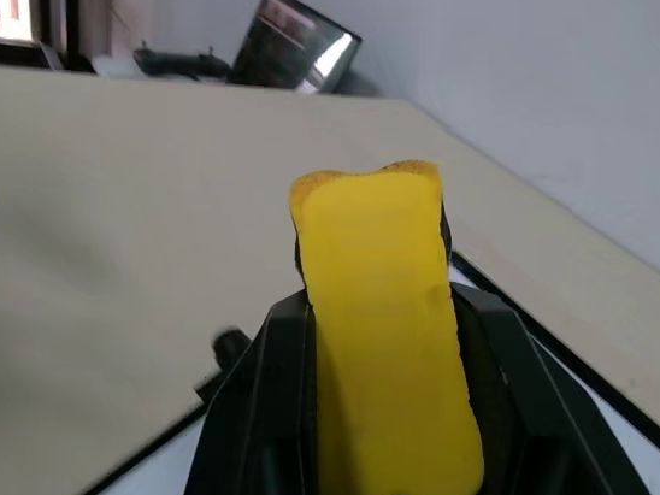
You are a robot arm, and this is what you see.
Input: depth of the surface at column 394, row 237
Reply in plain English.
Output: I'd estimate 3.4 inches.
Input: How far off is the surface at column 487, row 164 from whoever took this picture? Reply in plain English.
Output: 24.9 inches, roughly.
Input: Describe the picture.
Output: A yellow block-like object stands between black gripper parts above a pale beige surface, with a shiny silver object and a dark item in the background by a light wall.
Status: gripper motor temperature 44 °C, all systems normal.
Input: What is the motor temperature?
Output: 44 °C
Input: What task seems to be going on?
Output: Possibly holding or moving a yellow block
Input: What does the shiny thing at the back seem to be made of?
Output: Shiny metal
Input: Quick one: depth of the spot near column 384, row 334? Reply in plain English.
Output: Around 3.1 inches.
